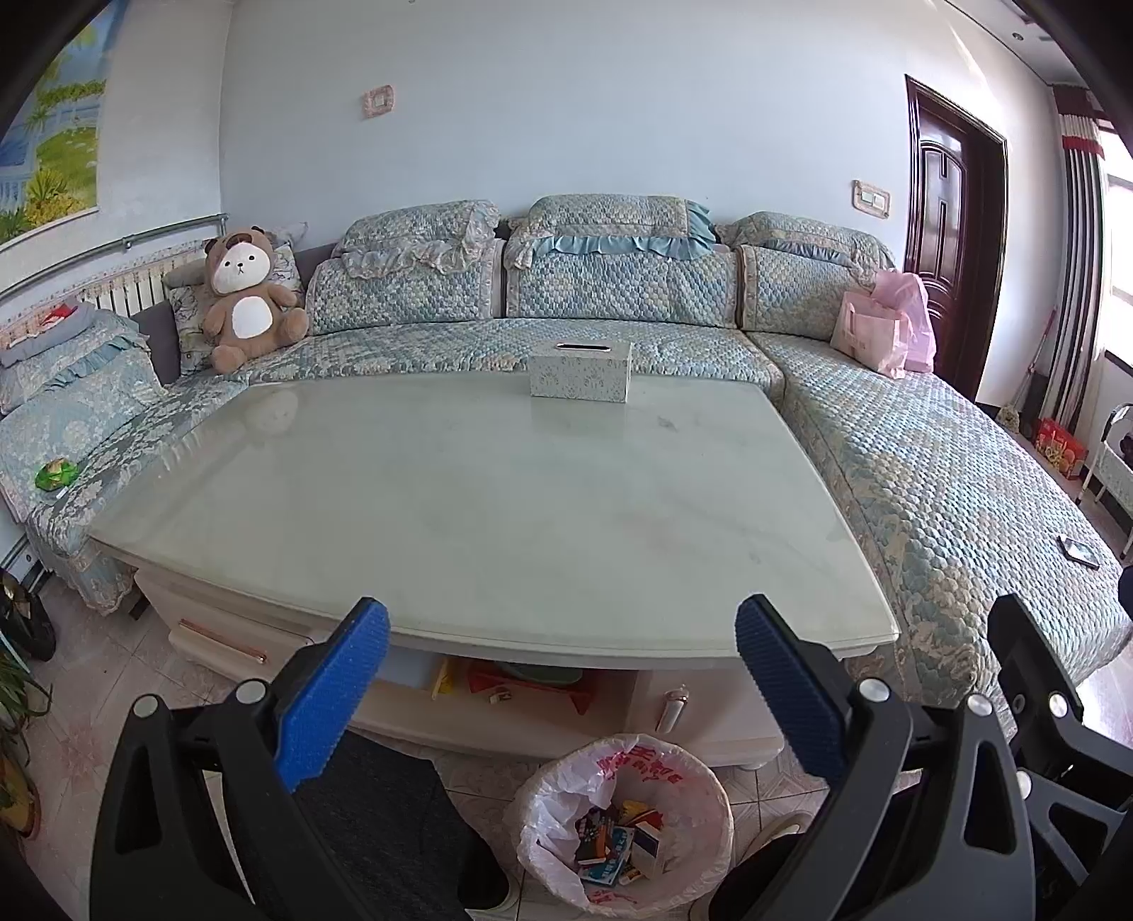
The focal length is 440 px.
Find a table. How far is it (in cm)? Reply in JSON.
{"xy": [496, 511], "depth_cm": 53.7}
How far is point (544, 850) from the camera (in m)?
0.372
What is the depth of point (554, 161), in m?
1.568
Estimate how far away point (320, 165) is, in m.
1.594
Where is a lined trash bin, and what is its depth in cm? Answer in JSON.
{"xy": [624, 826], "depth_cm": 50.4}
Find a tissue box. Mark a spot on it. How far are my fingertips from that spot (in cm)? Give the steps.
Where the fingertips would meet: pixel (560, 590), depth: about 13.1 cm
Tissue box: pixel (581, 369), depth: about 77.9 cm
Forward = object depth - fingertip depth = 77.9 - 13.1 = 64.8 cm
Right of the fingertips: about 3.7 cm
Down from the fingertips: about -23.2 cm
Total distance = sqrt(forward^2 + right^2 + down^2) = sqrt(64.8^2 + 3.7^2 + (-23.2)^2) = 68.9 cm
